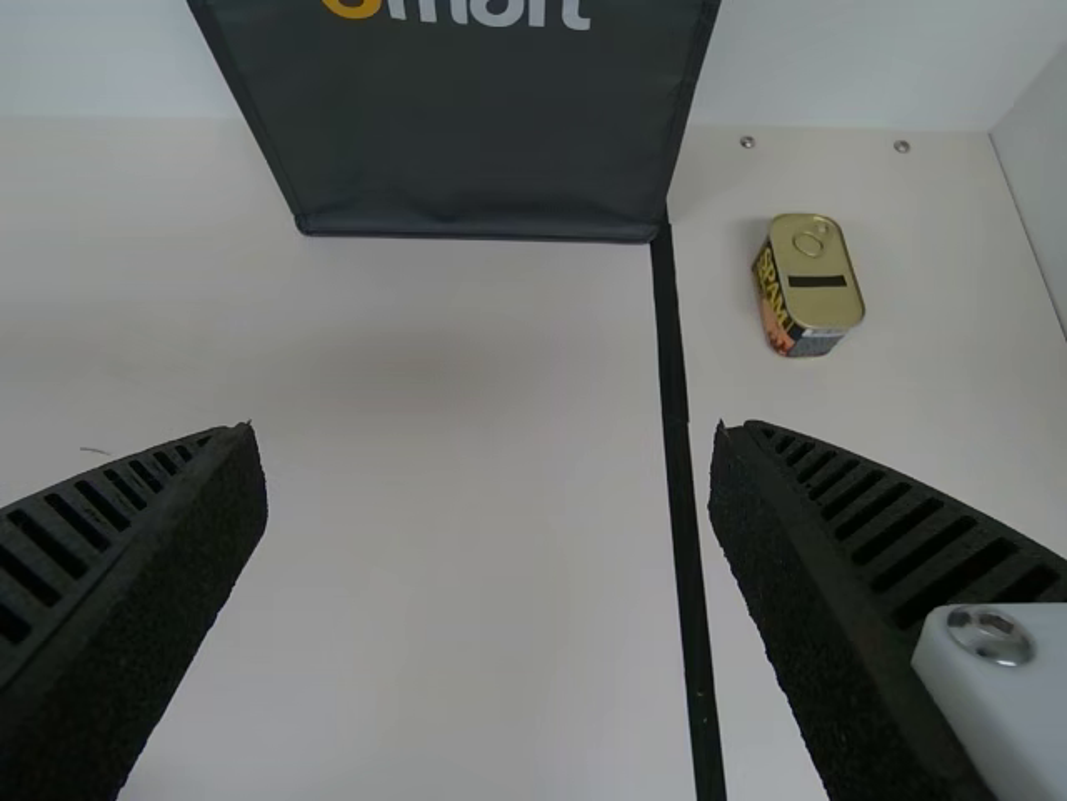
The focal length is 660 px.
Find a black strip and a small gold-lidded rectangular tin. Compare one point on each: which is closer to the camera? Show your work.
Black strip: pixel (706, 738), depth ~ 38.3 cm
Small gold-lidded rectangular tin: pixel (806, 279), depth ~ 46.5 cm
Comparison: 38.3 < 46.5
Answer: black strip
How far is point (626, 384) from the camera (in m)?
0.48
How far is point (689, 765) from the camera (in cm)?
37.7
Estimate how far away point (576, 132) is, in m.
0.44
